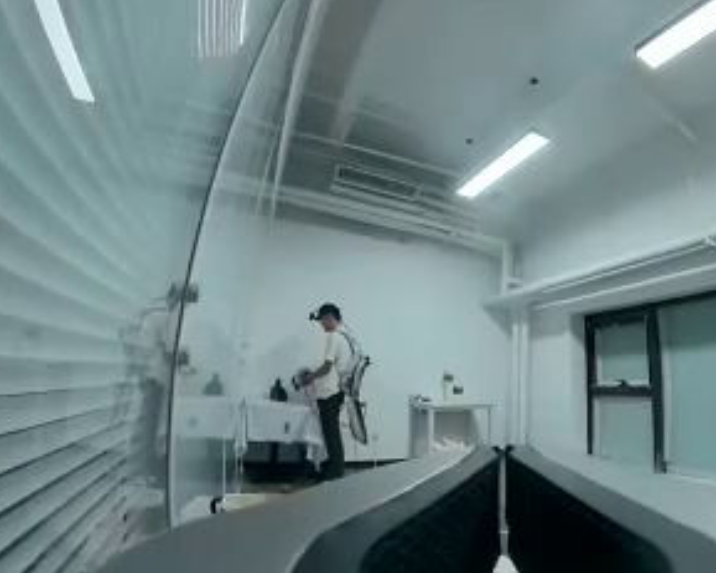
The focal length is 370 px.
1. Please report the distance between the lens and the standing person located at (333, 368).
~147.2 in.
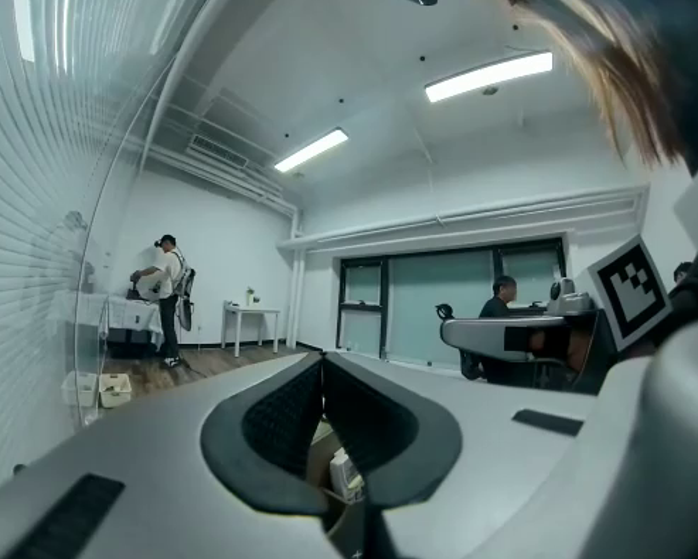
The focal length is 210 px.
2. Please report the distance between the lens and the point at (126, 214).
~78.5 in.
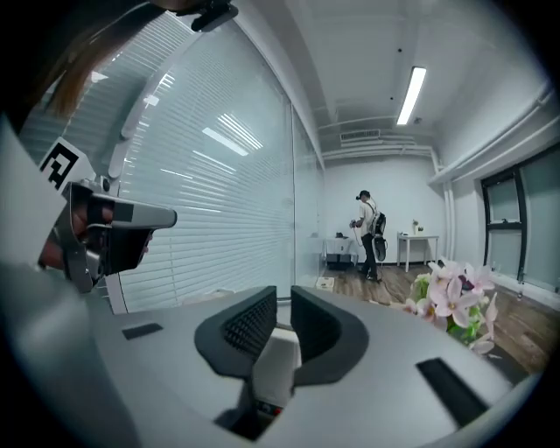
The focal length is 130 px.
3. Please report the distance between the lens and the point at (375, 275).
~85.2 in.
